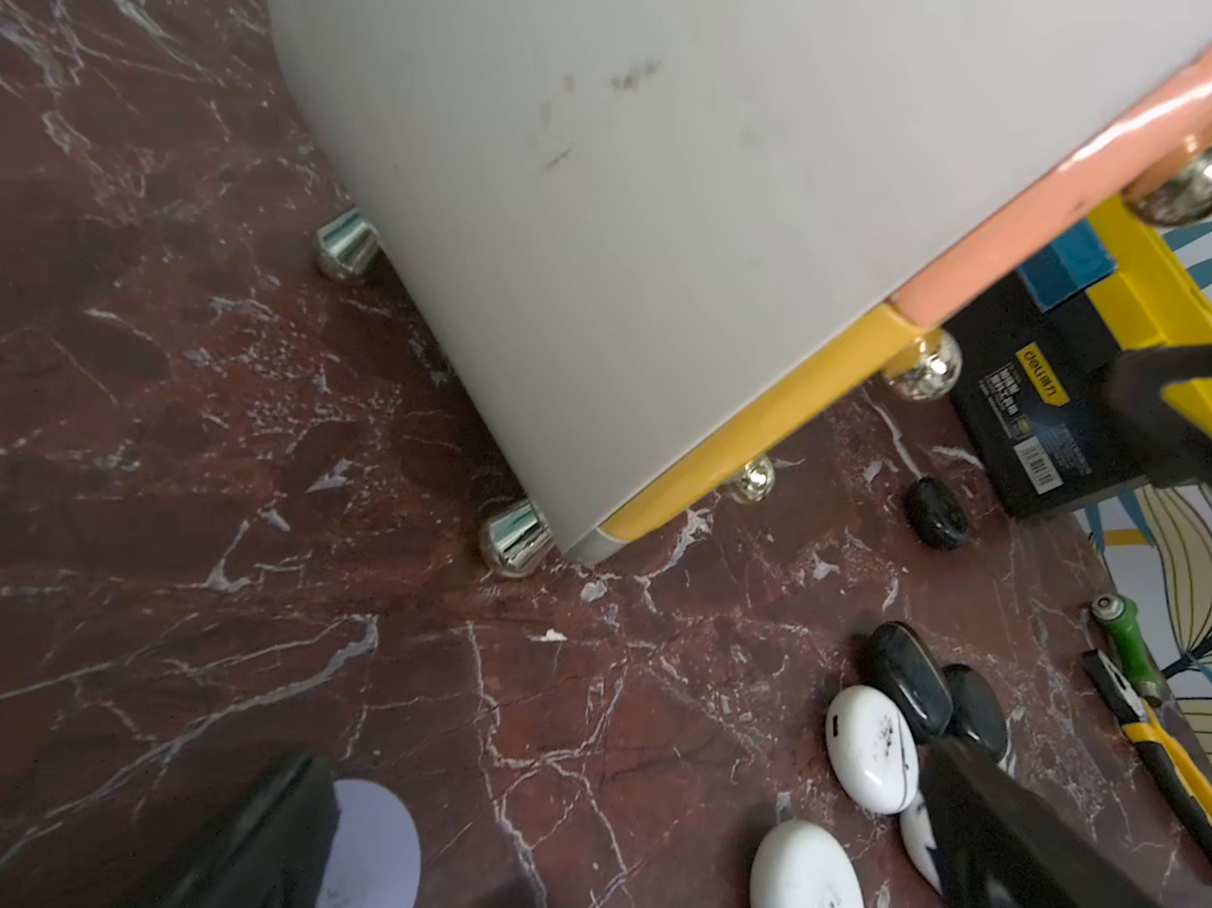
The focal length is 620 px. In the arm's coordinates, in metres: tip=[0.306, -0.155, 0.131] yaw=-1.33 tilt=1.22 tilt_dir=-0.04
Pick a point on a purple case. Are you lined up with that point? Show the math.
Purple case: at (375, 863)
Spot straight below the gripper: (406, 829)
Gap right in the image ≈ -0.007 m
Gap up in the image ≈ -0.007 m
Image right, in the arm's axes = (cos(yaw), sin(yaw)) = (cos(-1.33), sin(-1.33)) = (0.238, -0.971)
Image up, in the arm's axes = (-sin(yaw), cos(yaw)) = (0.971, 0.238)
Move = gap right × image right + gap up × image up = -0.007 × (0.238, -0.971) + (-0.007) × (0.971, 0.238) = (-0.008, 0.005) m
New position = tip + move = (0.306, -0.155) + (-0.008, 0.005) = (0.298, -0.150) m
Length of the move = √((-0.008)² + 0.005²) = 0.009 m
Lined up (within 0.02 m)? 0.009 < 0.02, so yes
